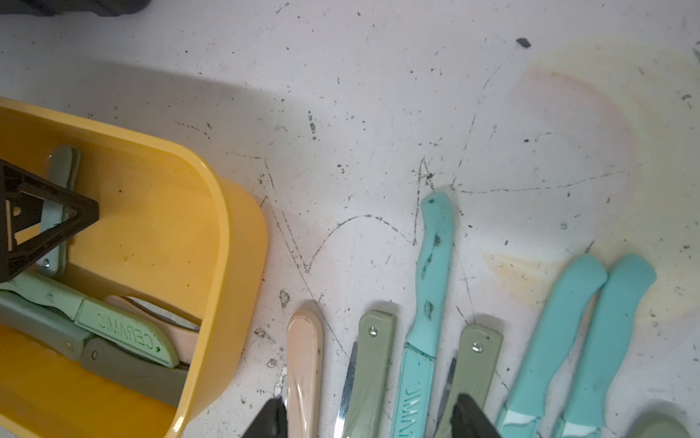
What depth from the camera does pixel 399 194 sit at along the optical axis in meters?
0.217

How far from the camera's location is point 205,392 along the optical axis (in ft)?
0.613

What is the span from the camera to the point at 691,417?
0.167 m

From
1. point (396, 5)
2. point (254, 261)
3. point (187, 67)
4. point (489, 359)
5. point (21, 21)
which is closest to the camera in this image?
point (489, 359)

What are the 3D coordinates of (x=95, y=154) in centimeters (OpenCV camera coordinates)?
(-19.7, -4.6, 28.0)

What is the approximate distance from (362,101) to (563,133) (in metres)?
0.122

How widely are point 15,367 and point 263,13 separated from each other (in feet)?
0.906

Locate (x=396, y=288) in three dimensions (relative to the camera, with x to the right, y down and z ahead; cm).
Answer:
(2.9, 4.0, 21.2)

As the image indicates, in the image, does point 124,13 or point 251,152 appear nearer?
point 251,152

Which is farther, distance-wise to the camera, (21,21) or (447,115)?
(21,21)

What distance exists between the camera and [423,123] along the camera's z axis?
217 millimetres

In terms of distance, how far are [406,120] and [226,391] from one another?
0.674 feet

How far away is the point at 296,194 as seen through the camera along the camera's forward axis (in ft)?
0.772

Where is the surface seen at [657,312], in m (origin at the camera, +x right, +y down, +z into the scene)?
(0.162, 0.046, 0.175)

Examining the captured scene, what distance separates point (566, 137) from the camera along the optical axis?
0.194 m

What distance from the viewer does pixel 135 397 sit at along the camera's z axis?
23.2 centimetres

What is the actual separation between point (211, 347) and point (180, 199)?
0.120 meters

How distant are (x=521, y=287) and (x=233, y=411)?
199 mm

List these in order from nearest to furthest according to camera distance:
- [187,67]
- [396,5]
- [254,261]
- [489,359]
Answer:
1. [489,359]
2. [254,261]
3. [396,5]
4. [187,67]

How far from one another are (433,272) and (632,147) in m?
0.126

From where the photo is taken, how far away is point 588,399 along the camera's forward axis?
173 mm

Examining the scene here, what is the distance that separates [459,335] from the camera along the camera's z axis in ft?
0.656
